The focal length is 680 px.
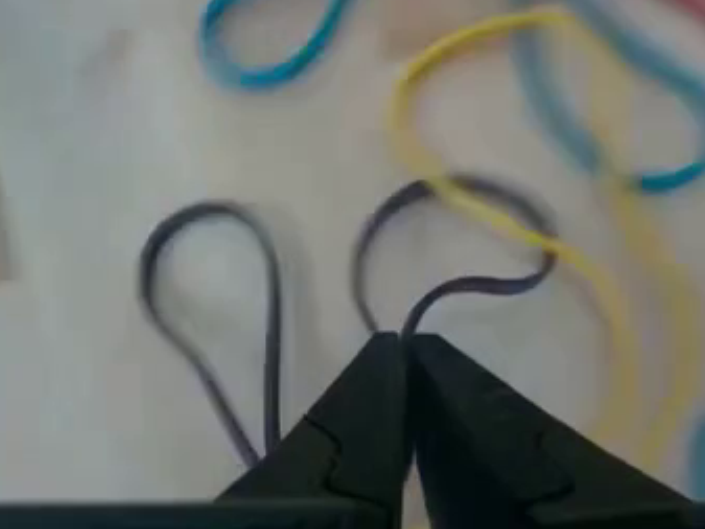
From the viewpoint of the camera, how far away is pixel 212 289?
13.5 cm

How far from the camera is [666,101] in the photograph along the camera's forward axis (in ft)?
0.450

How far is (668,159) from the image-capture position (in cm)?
13.4

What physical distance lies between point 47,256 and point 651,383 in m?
0.121

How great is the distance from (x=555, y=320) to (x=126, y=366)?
0.271 feet

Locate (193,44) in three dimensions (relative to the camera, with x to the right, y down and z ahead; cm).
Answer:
(-3.6, -4.9, 15.0)

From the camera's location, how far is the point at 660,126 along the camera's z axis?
0.136 metres

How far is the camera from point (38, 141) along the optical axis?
0.146 m

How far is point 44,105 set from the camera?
14.9 cm

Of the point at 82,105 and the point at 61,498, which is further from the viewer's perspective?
the point at 82,105

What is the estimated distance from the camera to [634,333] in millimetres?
126

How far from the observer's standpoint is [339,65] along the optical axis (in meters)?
0.145

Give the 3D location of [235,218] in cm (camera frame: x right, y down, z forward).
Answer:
(-2.4, -0.9, 13.8)

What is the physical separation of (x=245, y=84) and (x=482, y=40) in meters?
0.052
